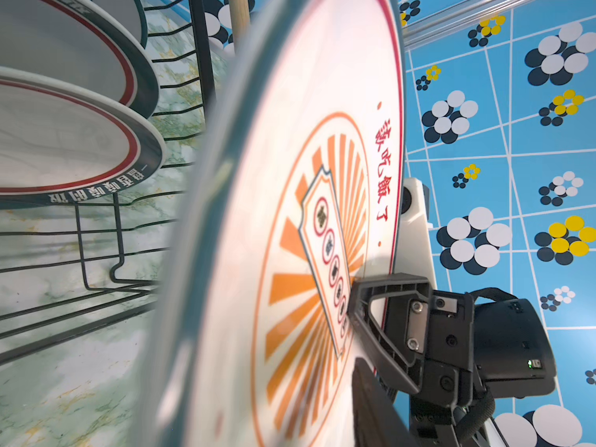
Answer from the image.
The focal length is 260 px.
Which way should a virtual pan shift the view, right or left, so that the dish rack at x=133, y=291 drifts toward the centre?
Left.
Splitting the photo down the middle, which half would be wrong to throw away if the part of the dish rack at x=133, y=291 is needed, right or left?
Left.
